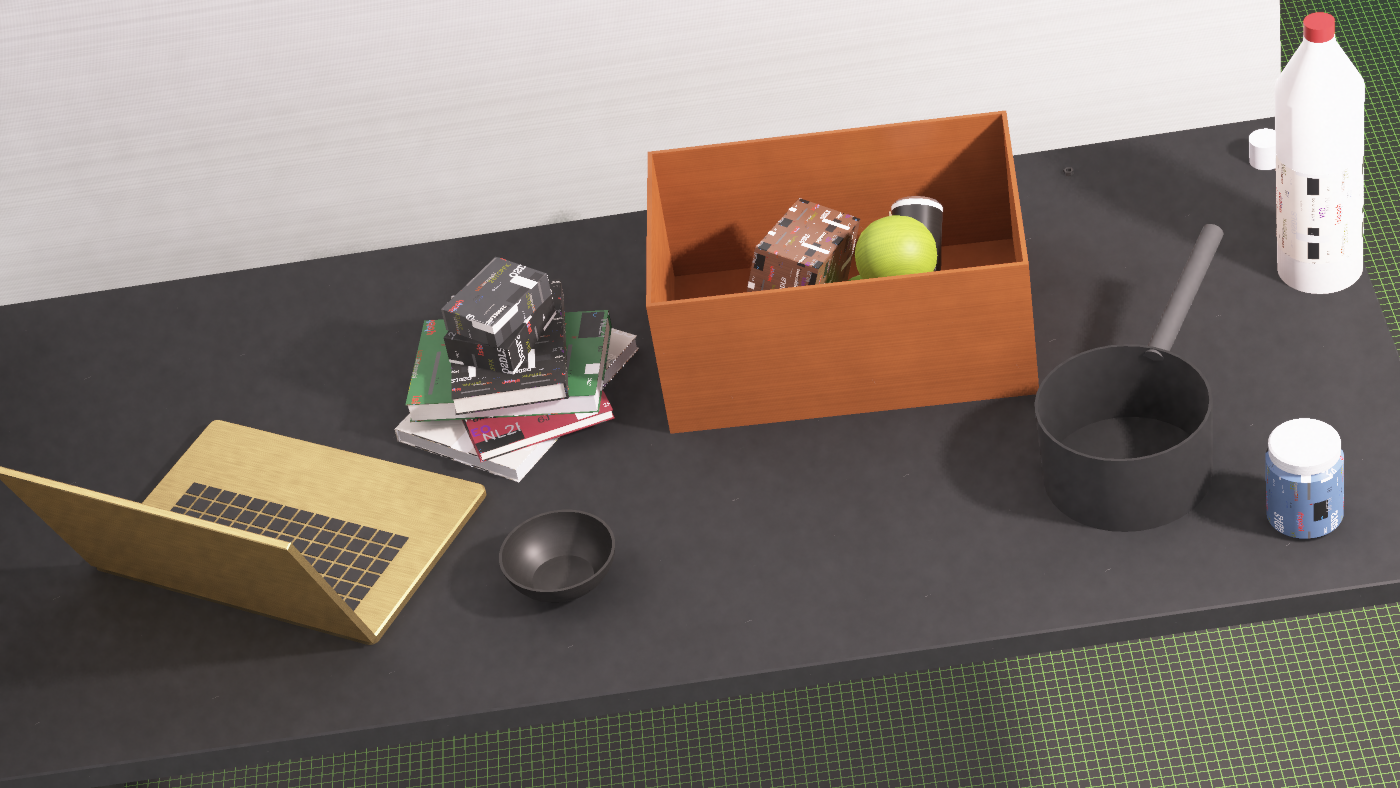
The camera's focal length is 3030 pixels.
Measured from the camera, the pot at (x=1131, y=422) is 3.0 m away.
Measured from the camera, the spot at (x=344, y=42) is 3.5 m away.
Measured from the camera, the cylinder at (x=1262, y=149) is 3.3 m away.
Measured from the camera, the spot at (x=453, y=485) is 3.1 m away.
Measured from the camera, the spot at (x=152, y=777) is 2.9 m away.
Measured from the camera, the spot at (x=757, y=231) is 3.3 m away.
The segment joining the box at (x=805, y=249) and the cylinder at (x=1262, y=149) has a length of 0.6 m.
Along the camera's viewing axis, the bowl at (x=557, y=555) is 3.0 m out.
